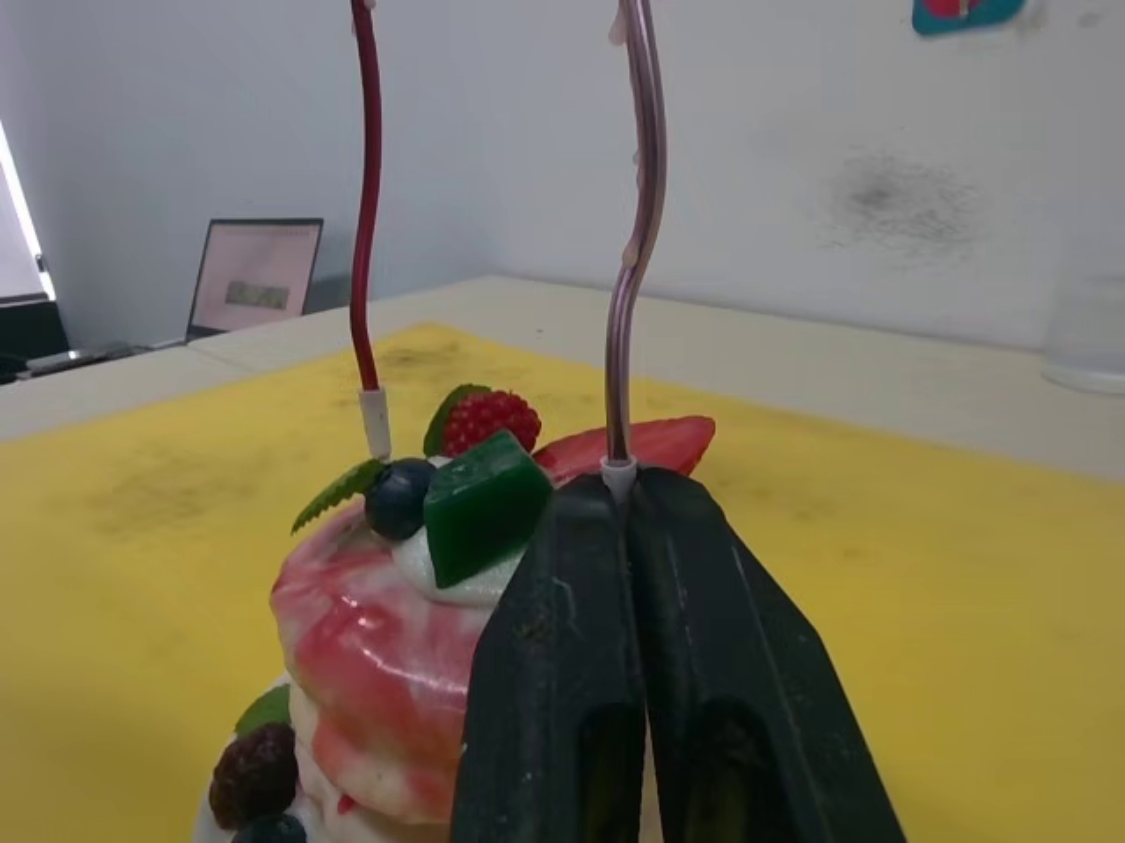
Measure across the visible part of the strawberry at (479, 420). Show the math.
Physical size ≈ 2.2 cm
Edge pixels: (433, 420), (538, 420)
Size in pixels = 538 - 433 = 105 px
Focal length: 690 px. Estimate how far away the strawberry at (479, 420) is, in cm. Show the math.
Distance = focal length × physical size / size in pixels = 690 × 2.2 / 105 = 14.5 cm
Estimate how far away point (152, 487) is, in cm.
31.9
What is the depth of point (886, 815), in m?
0.053
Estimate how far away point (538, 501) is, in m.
0.114
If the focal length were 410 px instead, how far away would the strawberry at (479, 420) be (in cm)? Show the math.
Distance = focal length × physical size / size in pixels = 410 × 2.2 / 105 = 8.6 cm
